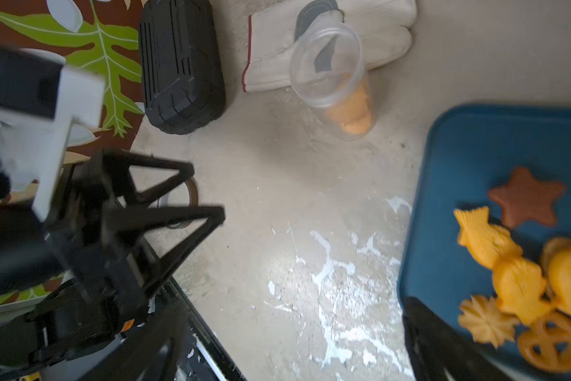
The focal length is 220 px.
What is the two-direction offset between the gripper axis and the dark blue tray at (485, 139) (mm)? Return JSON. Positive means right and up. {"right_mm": 194, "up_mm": 24}
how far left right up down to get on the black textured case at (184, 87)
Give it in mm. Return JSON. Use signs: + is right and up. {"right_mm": -171, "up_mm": 58}
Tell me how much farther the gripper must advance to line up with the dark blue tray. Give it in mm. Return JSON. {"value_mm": 161}
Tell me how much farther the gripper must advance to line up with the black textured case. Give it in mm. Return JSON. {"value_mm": 309}
